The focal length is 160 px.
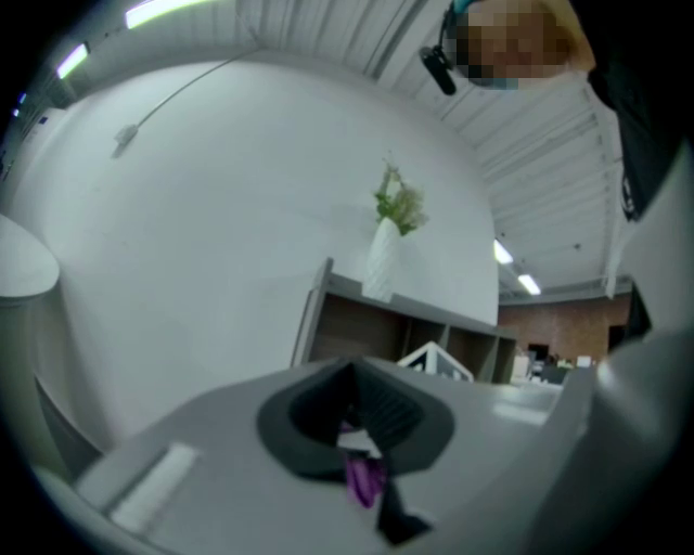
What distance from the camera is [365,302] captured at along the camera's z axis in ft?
0.930

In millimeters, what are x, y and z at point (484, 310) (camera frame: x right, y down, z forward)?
(652, 159, 643)

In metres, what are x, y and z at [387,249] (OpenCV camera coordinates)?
(0.082, -0.057, 0.330)

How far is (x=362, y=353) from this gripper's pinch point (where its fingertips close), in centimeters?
33.1

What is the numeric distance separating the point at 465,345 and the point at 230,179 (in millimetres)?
947

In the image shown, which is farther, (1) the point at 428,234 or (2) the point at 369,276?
(1) the point at 428,234

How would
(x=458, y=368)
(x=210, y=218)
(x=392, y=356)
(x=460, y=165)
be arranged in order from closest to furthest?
(x=458, y=368), (x=210, y=218), (x=392, y=356), (x=460, y=165)

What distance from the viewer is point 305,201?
0.415m

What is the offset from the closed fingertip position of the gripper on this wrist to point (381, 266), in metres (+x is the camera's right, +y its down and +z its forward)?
(0.058, -0.076, 0.212)

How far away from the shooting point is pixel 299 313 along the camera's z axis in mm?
371

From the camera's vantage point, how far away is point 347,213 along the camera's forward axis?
45.4 cm

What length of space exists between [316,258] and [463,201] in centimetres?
84.1

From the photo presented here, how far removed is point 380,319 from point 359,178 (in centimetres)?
45.0

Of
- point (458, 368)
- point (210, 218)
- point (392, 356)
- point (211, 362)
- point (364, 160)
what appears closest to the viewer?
point (458, 368)

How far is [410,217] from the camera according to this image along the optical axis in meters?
0.373

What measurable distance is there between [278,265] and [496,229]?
2.969 m

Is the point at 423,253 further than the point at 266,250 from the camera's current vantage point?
Yes

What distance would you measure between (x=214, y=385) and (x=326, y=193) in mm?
578

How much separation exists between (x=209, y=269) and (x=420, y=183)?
779 mm

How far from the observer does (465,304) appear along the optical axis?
23.14 inches

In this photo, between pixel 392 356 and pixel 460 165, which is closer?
pixel 392 356

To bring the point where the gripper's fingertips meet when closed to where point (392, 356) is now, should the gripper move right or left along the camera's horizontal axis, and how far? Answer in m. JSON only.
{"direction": "right", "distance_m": 0.118}

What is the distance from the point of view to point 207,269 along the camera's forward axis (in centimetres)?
31.0

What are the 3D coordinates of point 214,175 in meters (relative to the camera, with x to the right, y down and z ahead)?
(-0.372, -0.285, 0.333)

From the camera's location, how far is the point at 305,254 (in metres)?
0.396

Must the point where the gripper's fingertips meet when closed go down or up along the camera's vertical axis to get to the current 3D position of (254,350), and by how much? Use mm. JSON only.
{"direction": "down", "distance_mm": 113}

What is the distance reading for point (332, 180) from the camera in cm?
45.4
